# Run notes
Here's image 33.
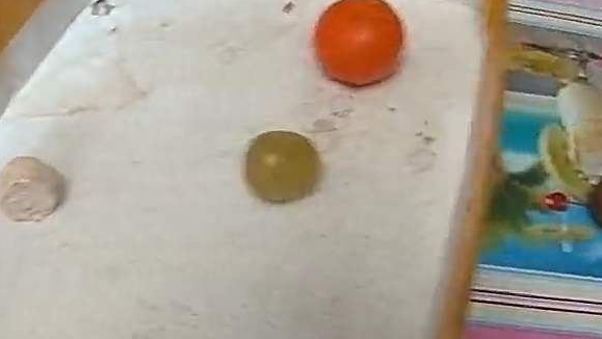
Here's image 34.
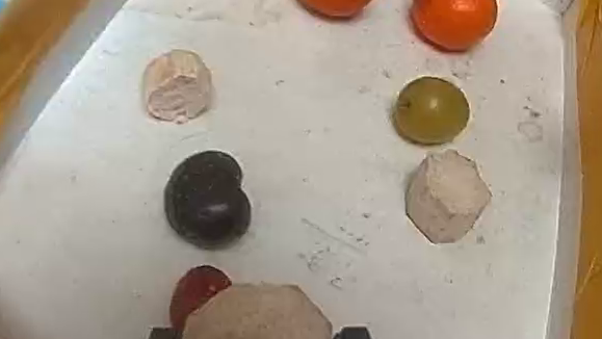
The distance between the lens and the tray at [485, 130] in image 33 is 193 millimeters.
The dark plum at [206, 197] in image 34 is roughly 23 millimeters across.
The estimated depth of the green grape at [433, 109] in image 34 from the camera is 211 millimeters.
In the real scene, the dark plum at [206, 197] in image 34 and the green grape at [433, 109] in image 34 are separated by 88 millimeters, point to point.
